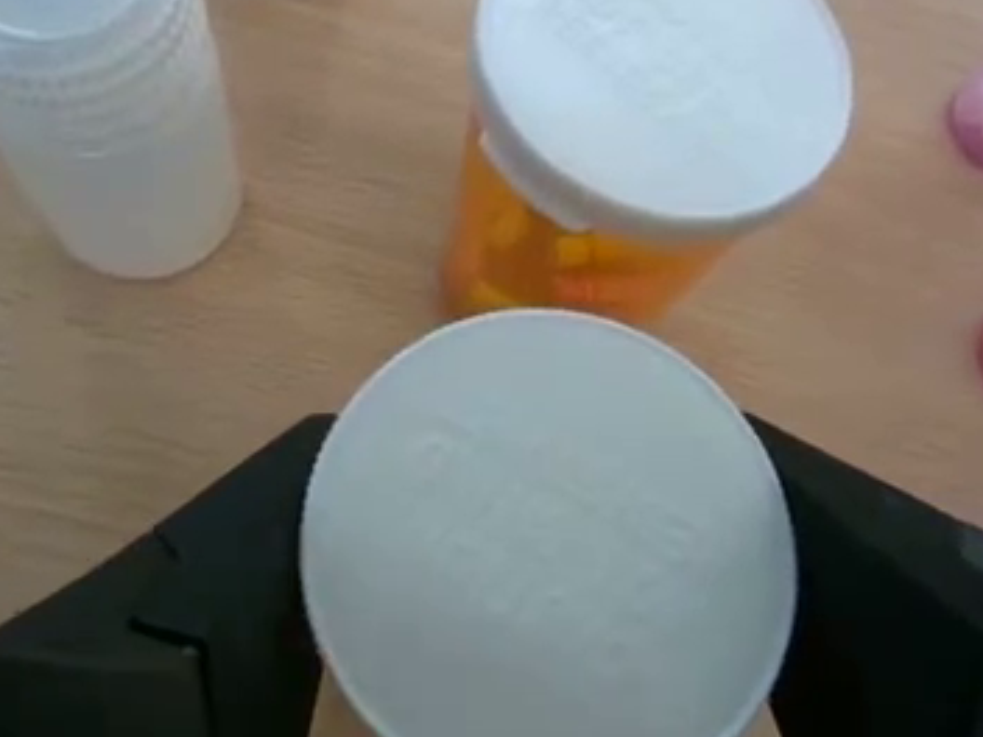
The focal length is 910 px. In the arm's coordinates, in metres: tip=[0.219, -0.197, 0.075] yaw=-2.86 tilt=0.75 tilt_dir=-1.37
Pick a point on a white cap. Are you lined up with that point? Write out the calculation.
White cap: at (551, 545)
Where the gripper would land if it went straight down: (551, 465)
Error right in the picture ≈ -0.005 m
Error up in the picture ≈ -0.013 m
Picture right, in the arm's axes = (cos(yaw), sin(yaw)) = (cos(-2.86), sin(-2.86)) = (-0.961, -0.278)
Picture up, in the arm's axes = (-sin(yaw), cos(yaw)) = (0.278, -0.961)
Move = error right * picture right + error up * picture up = -0.005 * (-0.961, -0.278) + (-0.013) * (0.278, -0.961) = (0.001, 0.014) m
Target = tip + move = (0.219, -0.197) + (0.001, 0.014) = (0.220, -0.183) m
Length of the move = sqrt(0.001^2 + 0.014^2) = 0.014 m
Lined up (within 0.02 m)? 0.014 < 0.02, so yes
